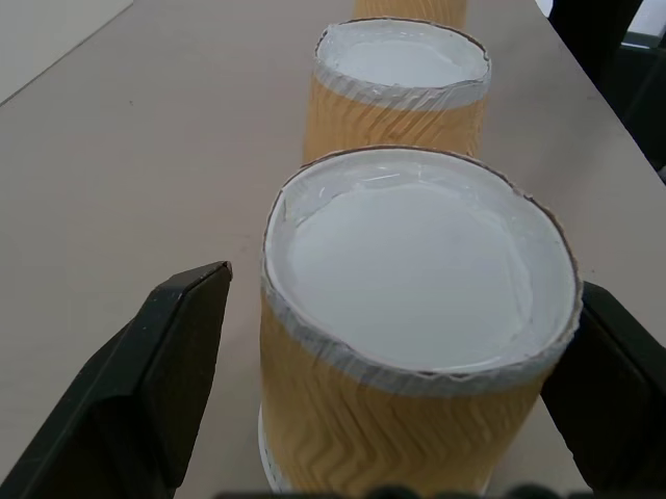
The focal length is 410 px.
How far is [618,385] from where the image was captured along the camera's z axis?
0.07 m

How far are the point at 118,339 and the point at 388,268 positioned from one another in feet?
0.15

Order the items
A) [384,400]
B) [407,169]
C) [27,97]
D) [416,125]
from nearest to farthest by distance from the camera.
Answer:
[384,400] < [407,169] < [416,125] < [27,97]

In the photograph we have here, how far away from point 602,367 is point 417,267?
35mm

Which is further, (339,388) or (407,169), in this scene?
(407,169)

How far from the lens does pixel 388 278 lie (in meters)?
0.07

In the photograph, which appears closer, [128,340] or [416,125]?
[128,340]

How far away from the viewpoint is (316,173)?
84 mm

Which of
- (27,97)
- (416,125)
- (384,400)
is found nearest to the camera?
(384,400)

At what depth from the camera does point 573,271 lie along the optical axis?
6.7 cm

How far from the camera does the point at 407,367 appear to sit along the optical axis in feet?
0.19

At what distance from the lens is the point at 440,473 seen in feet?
0.22

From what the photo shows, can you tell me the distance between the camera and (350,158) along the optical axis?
0.09 m

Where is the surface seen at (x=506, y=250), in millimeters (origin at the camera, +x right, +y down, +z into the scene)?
(31, 0, 73)

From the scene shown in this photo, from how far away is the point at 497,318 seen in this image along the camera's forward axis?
6.3cm

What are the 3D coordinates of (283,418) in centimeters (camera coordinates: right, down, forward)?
(-0.9, 3.0, 7.3)

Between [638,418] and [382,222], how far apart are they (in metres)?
0.05

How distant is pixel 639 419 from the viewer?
0.201 ft

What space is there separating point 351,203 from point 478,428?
0.150ft

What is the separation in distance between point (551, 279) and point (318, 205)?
0.04 m

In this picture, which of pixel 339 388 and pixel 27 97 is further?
pixel 27 97

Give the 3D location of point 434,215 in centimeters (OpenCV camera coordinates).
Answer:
(2.0, -0.7, 8.1)
